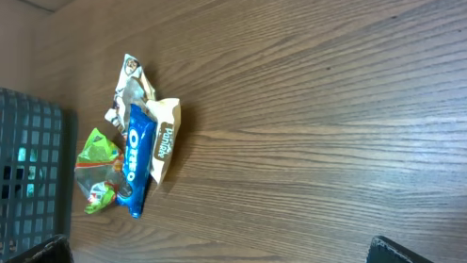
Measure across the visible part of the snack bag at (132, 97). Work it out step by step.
Real size ≈ 12.5 cm
Edge pixels: (121, 131), (142, 69)
Apparent size = √((142 − 121)² + (131 − 69)²) = 65 px
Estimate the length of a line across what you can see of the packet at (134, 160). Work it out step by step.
Real size ≈ 4.3 cm
Edge pixels: (125, 159), (150, 163)
Apparent size = √((150 − 125)² + (163 − 159)²) = 25 px
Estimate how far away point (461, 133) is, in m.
0.282
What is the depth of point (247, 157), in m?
0.425
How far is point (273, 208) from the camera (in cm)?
39.3
